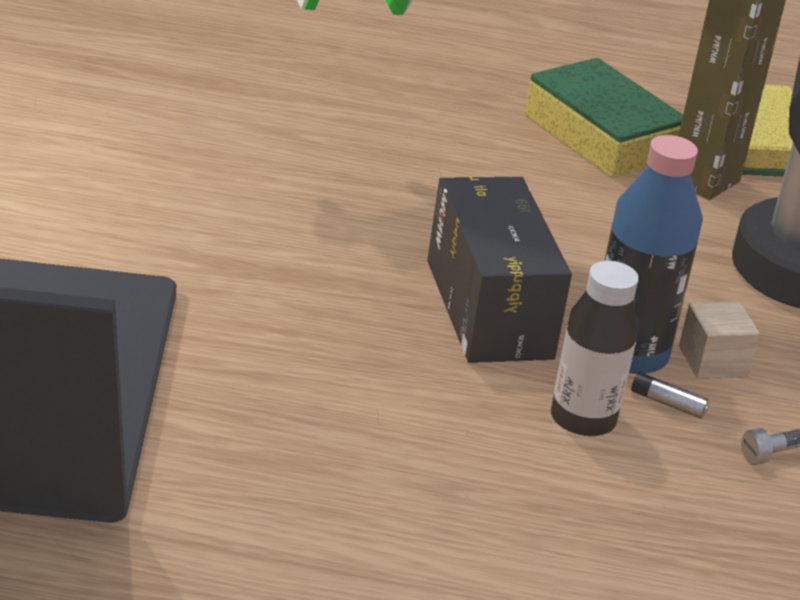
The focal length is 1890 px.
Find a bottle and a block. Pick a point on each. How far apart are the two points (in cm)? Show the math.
Bottle: at (597, 352), depth ≈ 117.1 cm
Block: at (719, 340), depth ≈ 125.6 cm
Offset across the image ≈ 9.0 cm
Depth offset = 125.6 - 117.1 = 8.5 cm
Total distance = √(offset across the image² + depth offset²) = √(9.0² + 8.5²) = 12.4 cm
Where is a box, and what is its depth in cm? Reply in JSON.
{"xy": [498, 269], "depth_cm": 122.6}
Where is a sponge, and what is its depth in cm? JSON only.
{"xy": [600, 114], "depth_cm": 148.8}
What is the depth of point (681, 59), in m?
1.673
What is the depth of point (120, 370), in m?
1.189
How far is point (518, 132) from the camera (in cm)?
152.9
